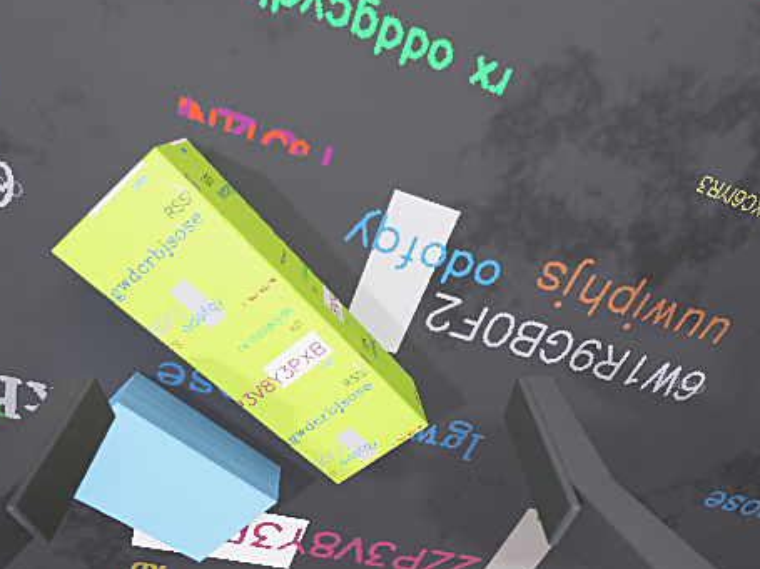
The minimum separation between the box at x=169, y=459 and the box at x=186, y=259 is 30 mm.
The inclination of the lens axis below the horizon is 65°.
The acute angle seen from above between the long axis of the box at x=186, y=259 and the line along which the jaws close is 51°.
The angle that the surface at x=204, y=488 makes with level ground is 0°.
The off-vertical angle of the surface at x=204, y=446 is 1°.
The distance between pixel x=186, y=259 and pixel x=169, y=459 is 85 mm.
